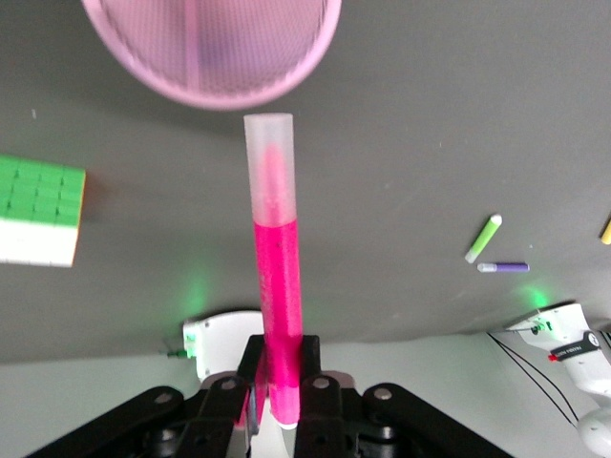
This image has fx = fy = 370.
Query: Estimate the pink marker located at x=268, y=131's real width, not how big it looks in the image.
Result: Close to 1.5 cm.
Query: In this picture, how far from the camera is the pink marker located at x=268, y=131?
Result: Its depth is about 12.1 cm.
